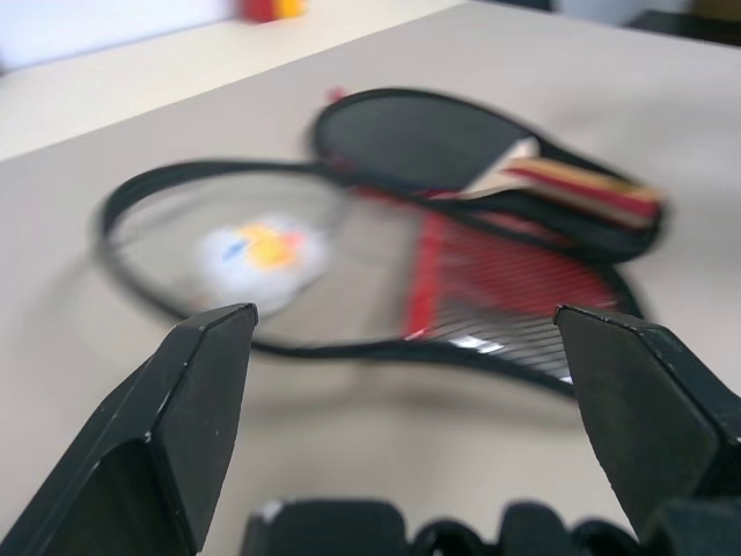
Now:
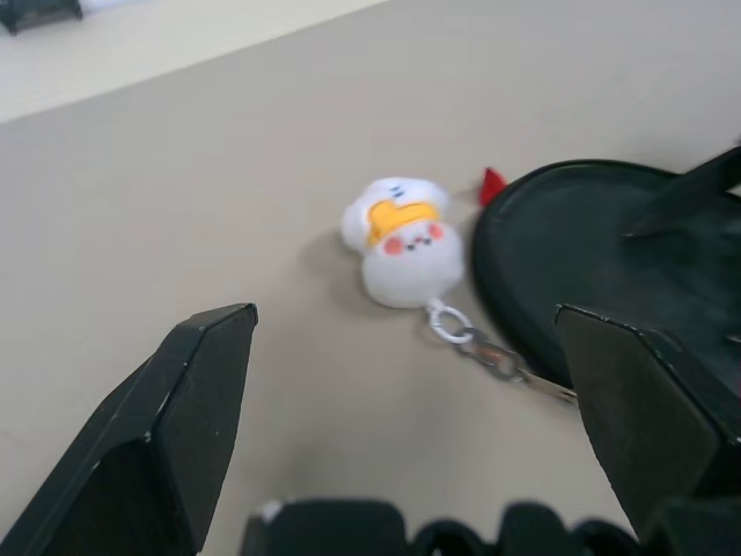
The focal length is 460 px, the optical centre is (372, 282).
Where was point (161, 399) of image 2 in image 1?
on the gripper
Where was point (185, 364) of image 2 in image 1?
on the gripper
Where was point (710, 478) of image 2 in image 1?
on the gripper
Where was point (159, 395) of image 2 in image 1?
on the gripper
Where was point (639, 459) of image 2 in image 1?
on the gripper
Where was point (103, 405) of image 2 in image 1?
on the gripper
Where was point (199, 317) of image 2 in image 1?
on the gripper
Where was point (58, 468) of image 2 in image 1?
on the gripper
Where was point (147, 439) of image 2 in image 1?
on the gripper
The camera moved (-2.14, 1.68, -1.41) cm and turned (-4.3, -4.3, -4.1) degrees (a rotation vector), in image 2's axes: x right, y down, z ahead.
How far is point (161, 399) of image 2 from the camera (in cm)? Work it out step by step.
Same point in image 1: it moves with the camera, so can't triangulate
Estimated depth: about 6.2 cm
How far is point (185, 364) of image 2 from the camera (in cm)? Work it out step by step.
Same point in image 1: it moves with the camera, so can't triangulate
Estimated depth: about 6.8 cm
